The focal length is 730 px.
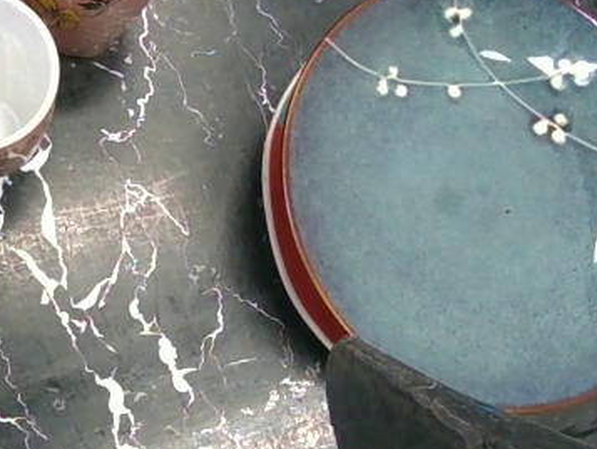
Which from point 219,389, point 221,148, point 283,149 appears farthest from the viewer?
point 221,148

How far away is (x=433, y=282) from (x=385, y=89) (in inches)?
3.80

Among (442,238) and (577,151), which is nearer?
(442,238)

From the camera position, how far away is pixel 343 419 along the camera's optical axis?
0.145 metres

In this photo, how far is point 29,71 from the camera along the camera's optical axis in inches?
11.20

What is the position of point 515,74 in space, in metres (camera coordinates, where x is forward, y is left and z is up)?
(0.407, -0.106, 0.075)

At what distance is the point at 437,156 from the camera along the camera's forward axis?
38.5 cm

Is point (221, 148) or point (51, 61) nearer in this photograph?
point (51, 61)

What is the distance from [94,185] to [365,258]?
13.7 centimetres

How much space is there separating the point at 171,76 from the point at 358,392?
0.282 m

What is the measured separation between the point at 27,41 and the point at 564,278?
278 millimetres

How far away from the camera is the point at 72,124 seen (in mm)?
359

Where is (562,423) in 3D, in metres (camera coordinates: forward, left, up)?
(0.440, -0.142, -0.111)

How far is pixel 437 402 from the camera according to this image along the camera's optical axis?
11.0 cm

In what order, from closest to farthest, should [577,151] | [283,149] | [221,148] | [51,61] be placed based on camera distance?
[51,61], [283,149], [221,148], [577,151]

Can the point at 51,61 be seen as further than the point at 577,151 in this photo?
No

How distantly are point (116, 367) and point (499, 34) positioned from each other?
255mm

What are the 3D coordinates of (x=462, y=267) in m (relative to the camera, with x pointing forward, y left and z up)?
(0.376, -0.075, -0.021)

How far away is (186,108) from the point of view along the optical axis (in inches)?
15.09

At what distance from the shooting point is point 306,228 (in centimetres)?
33.5

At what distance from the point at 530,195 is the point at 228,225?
0.494 feet

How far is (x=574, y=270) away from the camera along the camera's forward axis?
394mm

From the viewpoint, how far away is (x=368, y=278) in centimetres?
35.1
